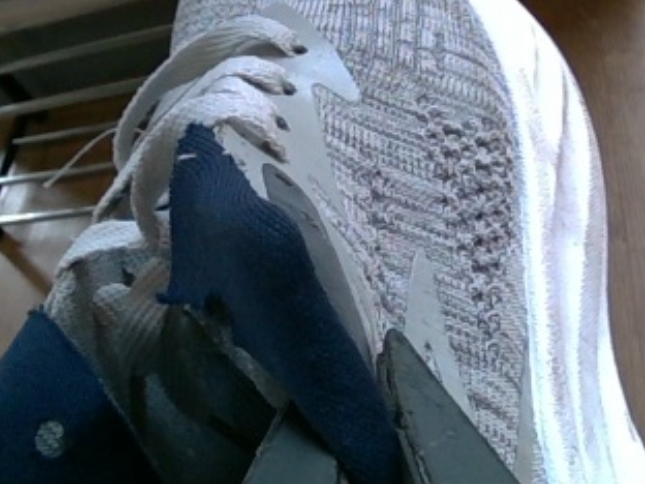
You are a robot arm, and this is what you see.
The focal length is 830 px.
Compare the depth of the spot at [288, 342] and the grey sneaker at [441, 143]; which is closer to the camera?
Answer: the spot at [288, 342]
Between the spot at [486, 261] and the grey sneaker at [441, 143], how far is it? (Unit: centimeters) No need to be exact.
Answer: approximately 2 cm
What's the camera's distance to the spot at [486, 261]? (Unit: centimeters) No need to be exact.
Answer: approximately 13 cm
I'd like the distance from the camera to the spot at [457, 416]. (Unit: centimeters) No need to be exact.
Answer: approximately 8 cm
